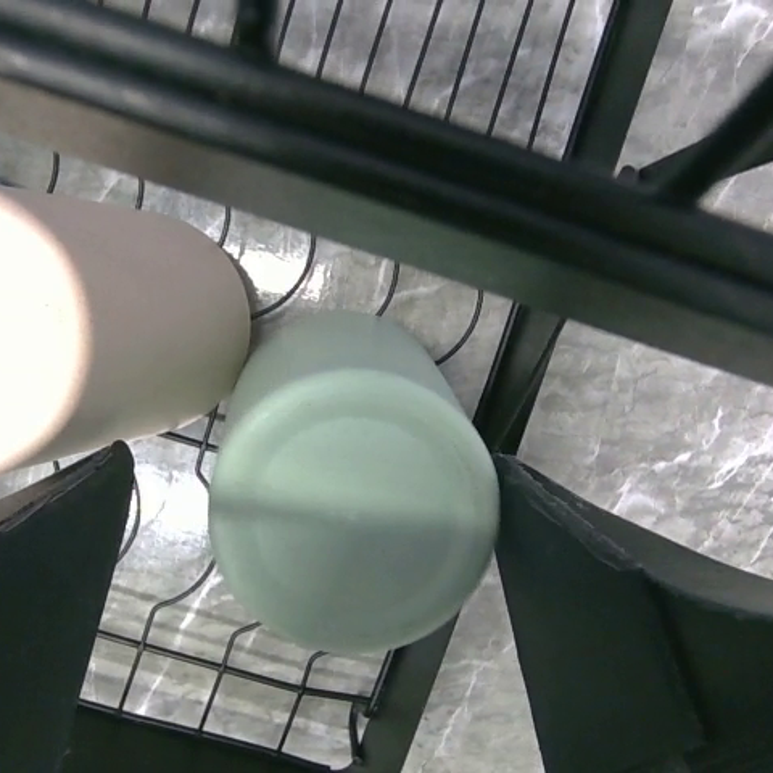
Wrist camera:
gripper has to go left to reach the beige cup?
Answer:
yes
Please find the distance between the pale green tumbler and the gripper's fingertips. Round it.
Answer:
approx. 3 cm
